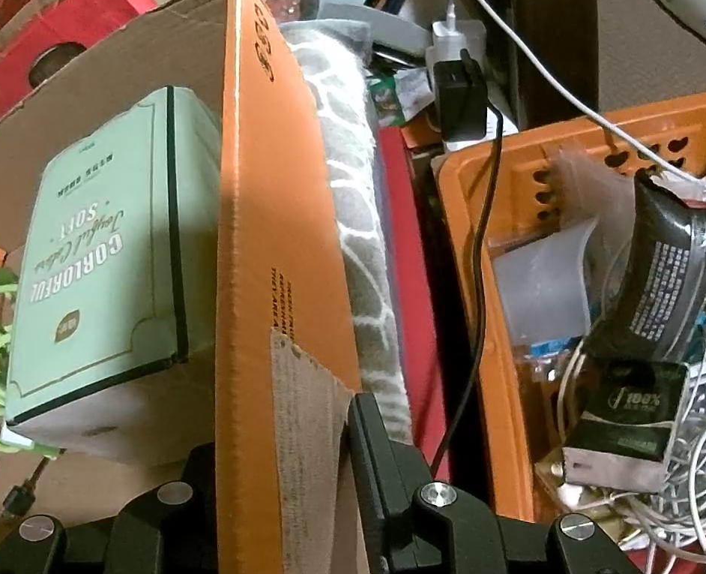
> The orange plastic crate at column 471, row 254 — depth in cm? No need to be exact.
24
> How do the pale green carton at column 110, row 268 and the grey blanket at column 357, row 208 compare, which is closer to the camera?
pale green carton
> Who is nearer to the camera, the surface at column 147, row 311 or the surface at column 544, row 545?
surface at column 544, row 545
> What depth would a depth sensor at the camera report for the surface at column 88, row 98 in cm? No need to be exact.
21
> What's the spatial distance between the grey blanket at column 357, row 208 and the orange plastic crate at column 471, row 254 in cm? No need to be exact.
7
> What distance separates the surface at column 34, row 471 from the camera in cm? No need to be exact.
20
